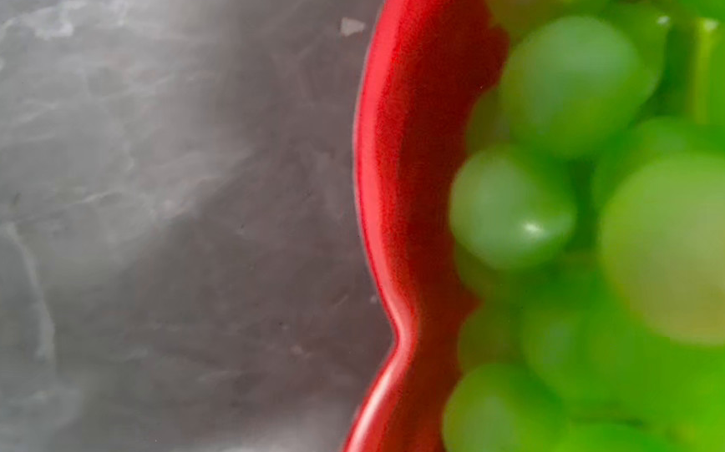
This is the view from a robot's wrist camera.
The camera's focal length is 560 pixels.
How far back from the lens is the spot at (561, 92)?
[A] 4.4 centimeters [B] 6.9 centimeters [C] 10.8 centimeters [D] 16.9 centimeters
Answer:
[B]
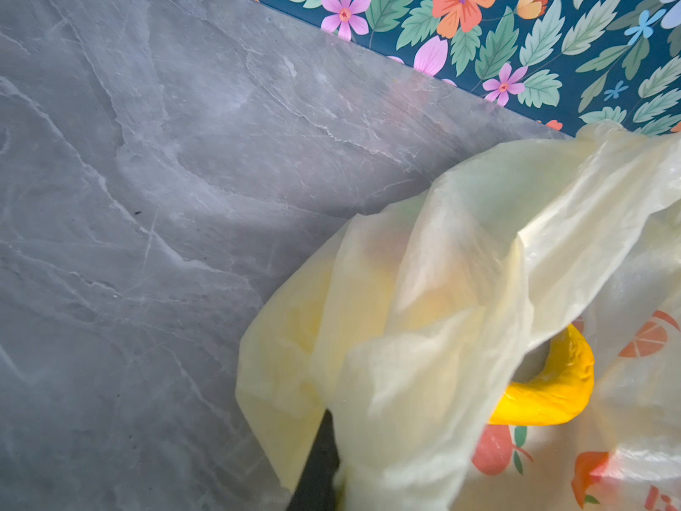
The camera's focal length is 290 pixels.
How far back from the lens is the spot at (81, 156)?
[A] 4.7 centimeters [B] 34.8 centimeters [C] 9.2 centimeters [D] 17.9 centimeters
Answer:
[D]
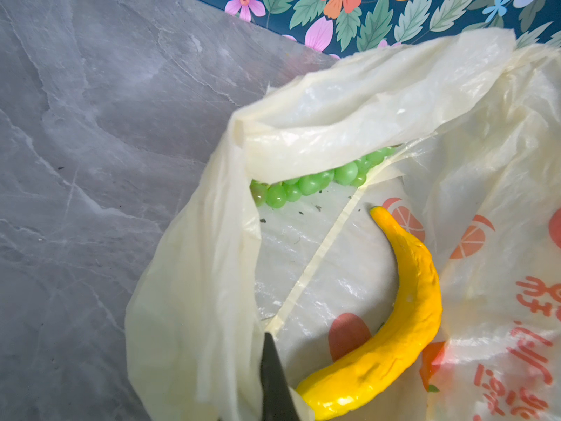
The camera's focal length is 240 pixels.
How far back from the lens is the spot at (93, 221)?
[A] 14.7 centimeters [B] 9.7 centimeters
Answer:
[A]
